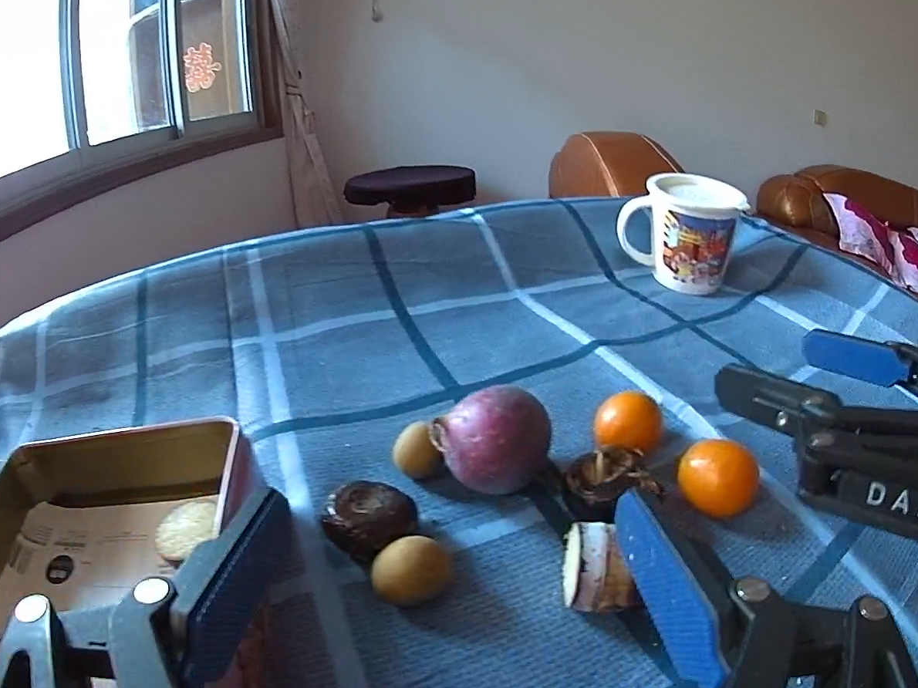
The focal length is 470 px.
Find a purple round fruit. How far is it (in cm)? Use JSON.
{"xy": [499, 438], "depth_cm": 18.8}
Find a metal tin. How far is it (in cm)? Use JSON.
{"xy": [79, 456], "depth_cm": 18.3}
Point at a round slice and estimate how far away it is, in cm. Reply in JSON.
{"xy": [187, 525], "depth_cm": 15.7}
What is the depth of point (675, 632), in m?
0.075
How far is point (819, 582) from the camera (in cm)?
14.3
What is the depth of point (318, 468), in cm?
22.5
